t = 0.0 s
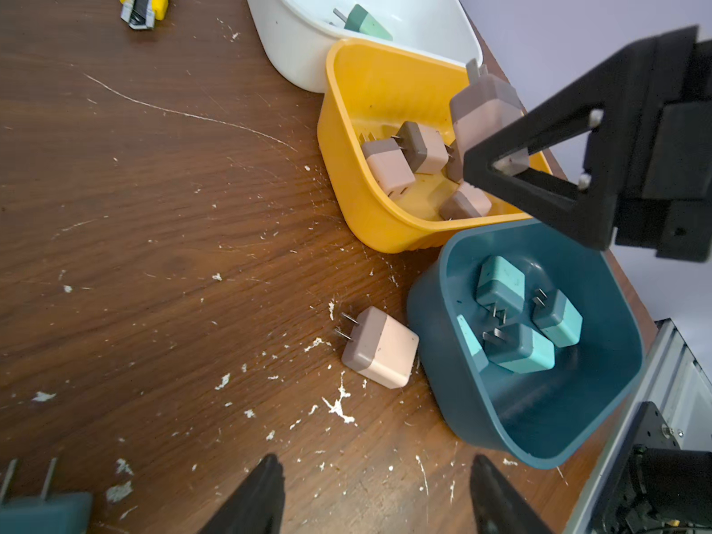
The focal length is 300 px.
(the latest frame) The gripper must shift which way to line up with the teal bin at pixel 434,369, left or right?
It's right for the teal bin at pixel 434,369.
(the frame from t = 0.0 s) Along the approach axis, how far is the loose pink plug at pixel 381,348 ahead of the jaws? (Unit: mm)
Roughly 107 millimetres ahead of the tips.
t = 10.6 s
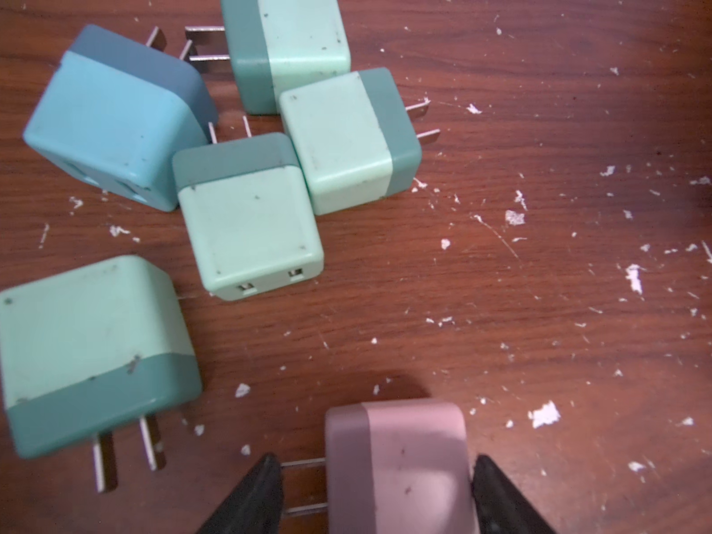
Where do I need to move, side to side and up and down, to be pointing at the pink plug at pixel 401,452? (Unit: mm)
The move is 8 millimetres to the right and 10 millimetres up.
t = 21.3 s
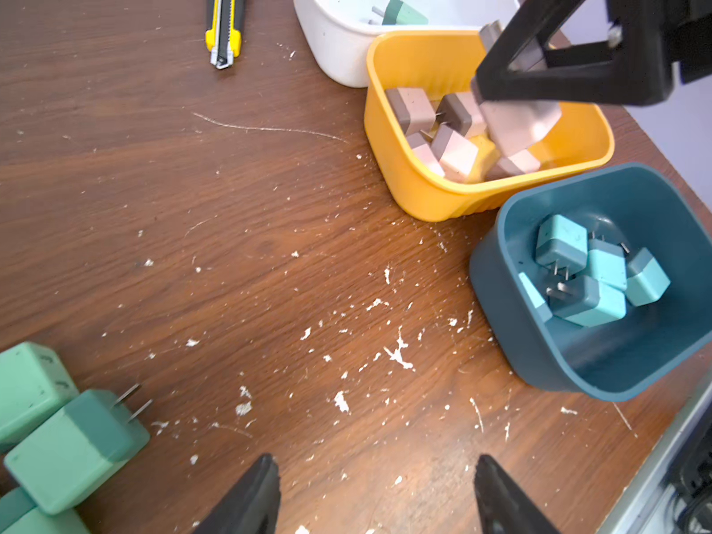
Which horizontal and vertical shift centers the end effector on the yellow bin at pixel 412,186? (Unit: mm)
It needs 34 millimetres to the right and 47 millimetres up.
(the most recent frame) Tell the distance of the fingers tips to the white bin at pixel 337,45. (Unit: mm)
About 325 millimetres straight-line.
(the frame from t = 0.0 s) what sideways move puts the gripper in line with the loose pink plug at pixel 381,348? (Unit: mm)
For the loose pink plug at pixel 381,348: 7 millimetres to the right.
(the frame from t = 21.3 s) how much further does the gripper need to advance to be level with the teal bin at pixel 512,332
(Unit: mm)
Something like 141 millimetres.
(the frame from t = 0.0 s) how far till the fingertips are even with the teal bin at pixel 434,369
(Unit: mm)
About 113 millimetres, forward only.
